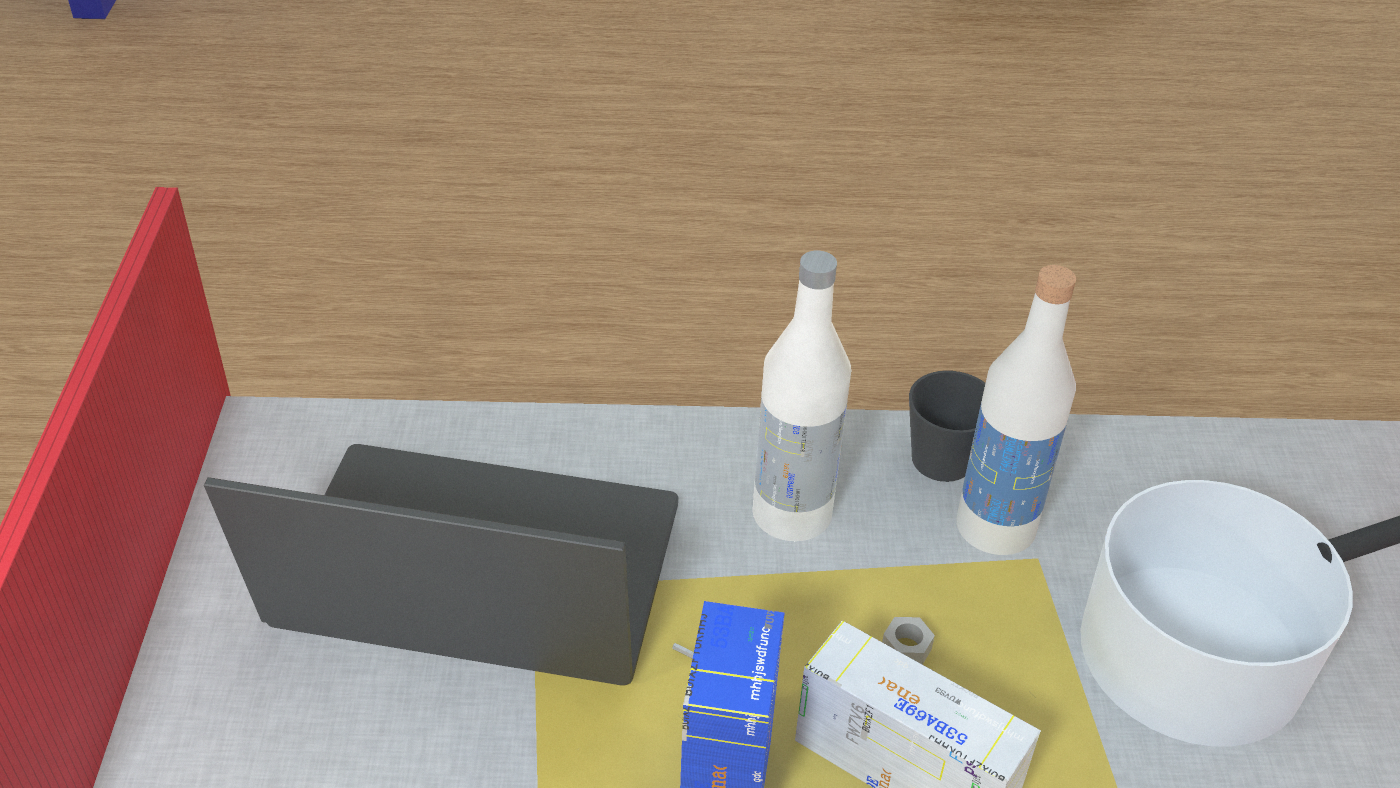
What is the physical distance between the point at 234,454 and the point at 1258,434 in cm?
102.5

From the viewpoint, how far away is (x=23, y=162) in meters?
2.852

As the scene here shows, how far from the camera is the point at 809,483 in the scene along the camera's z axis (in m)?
1.340

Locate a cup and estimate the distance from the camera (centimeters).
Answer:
[947, 410], 147.6 centimeters

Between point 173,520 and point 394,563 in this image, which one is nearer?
point 394,563

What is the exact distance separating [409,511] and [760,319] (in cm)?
150.3

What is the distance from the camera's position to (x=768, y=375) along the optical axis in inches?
50.45

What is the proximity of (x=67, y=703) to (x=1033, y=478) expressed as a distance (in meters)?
0.814

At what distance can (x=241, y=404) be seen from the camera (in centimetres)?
150.5

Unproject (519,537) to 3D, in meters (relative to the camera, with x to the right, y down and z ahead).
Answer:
(-0.135, 0.108, 1.116)

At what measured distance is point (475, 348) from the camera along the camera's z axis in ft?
8.199

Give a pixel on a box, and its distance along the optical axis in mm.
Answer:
[905, 721], 1128 mm

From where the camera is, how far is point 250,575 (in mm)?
1235

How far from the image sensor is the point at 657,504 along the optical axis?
1.405 m

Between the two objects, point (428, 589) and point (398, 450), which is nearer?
point (428, 589)

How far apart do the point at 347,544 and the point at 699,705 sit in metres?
0.317

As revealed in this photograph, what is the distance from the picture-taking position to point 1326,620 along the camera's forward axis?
4.128ft

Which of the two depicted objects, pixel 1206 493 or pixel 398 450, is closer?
pixel 1206 493

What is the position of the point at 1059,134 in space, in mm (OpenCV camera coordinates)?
(731, -528, 3029)
